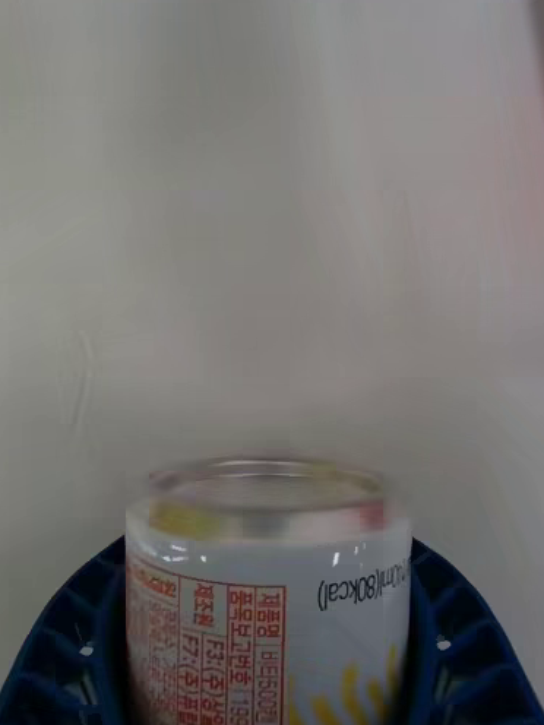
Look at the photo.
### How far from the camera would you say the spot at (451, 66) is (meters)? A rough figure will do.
0.13 meters

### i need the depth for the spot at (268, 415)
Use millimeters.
134 millimeters

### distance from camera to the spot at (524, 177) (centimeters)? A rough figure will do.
13 centimeters

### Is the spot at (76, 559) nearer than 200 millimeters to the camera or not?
yes

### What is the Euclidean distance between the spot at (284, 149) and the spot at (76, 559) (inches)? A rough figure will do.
4 inches

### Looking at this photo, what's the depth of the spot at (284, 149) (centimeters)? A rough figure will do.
13 centimeters

